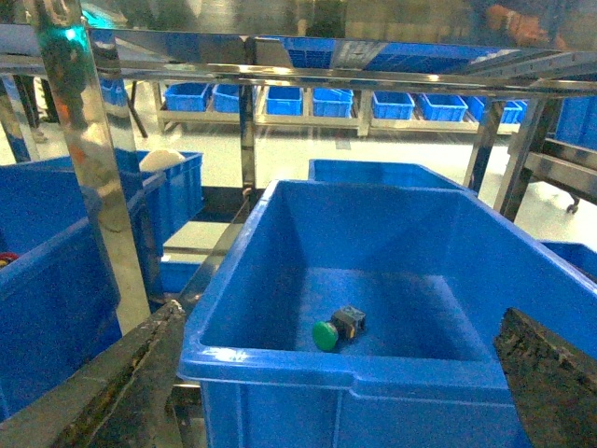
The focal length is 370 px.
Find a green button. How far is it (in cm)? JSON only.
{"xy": [334, 330], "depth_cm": 48.4}
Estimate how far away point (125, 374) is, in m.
0.071
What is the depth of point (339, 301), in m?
0.614
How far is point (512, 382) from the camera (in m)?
0.092
